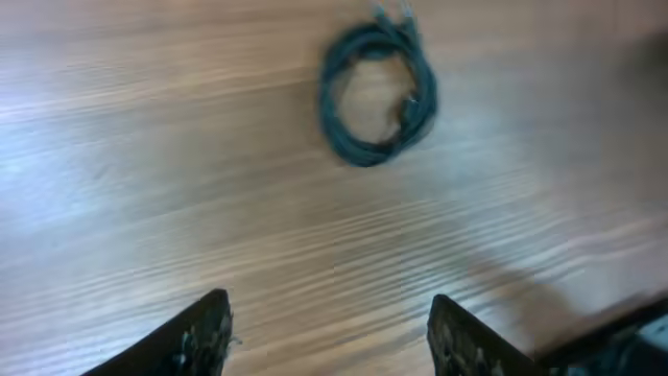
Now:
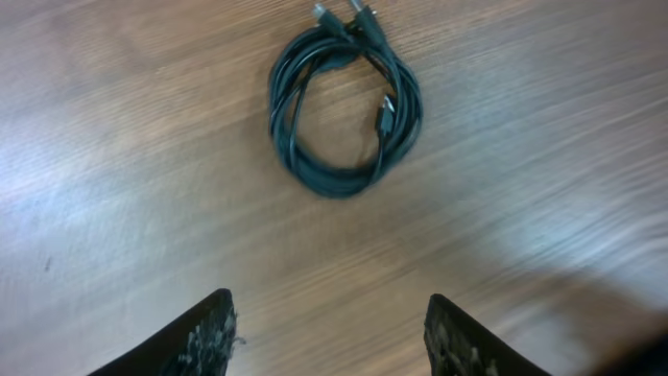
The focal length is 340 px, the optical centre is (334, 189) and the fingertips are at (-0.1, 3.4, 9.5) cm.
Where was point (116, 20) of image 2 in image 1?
out of view
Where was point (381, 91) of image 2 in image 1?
[406, 87]
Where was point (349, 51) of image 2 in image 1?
[389, 48]
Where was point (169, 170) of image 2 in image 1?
[224, 113]
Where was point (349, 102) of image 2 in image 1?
[378, 90]
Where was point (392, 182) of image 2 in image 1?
[402, 163]
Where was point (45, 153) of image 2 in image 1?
[115, 73]
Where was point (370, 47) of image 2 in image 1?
[409, 49]
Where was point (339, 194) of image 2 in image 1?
[359, 164]
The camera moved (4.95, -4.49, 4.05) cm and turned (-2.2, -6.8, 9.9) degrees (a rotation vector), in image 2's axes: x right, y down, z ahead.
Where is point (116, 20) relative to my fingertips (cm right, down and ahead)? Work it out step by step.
Same point in image 1: out of view, so can't triangulate
Depth ≈ 22.2 cm
Right of the camera ≈ -14.5 cm
Down from the camera ≈ -11.2 cm
Offset = (right, down, depth) - fingertips = (-14.5, -11.2, 22.2) - (-0.1, 3.4, 9.5) = (-14.4, -14.6, 12.7) cm
Between the fingers? no
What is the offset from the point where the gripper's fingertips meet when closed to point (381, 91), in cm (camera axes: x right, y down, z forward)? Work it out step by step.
Same point in image 1: (406, 87)
Lens distortion: small
With the camera's turn undone = (406, 87) rotated by (2.2, 6.8, -9.9) degrees = (430, 54)
Disparity in x = 430 - 381 = 49 px
Pixels from centre = 430 - 334 = 96 px
Depth = (focal length × move right - pixels from centre × move ahead) / disparity = (340 × 4.95 - 96 × 4.05) / 49 = (1683 - 388.8) / 49 = 1294.2 / 49 = 26.4 cm
Right of the camera = (x - centre x) × depth / focal length = (381 - 334) × 26.4 / 340 = 3.6 cm
Down from the camera = (y - centre y) × depth / focal length = (91 - 189) × 26.4 / 340 = -7.6 cm
Offset = (right, down, depth) - fingertips = (3.6, -7.6, 26.4) - (-0.1, 3.4, 9.5) = (3.7, -11.0, 16.9) cm
Between the fingers? no
